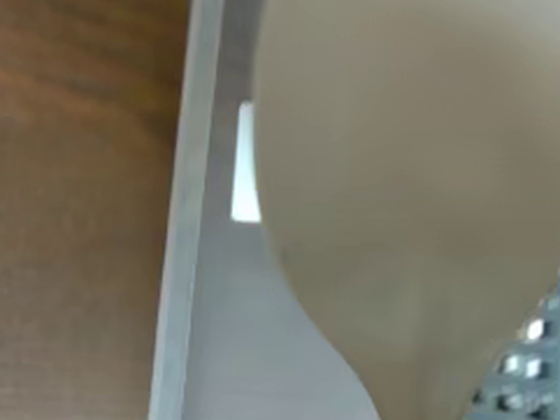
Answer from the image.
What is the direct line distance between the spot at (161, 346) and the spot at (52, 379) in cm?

9.2

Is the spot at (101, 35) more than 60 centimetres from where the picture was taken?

No.

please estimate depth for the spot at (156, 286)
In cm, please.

28.5

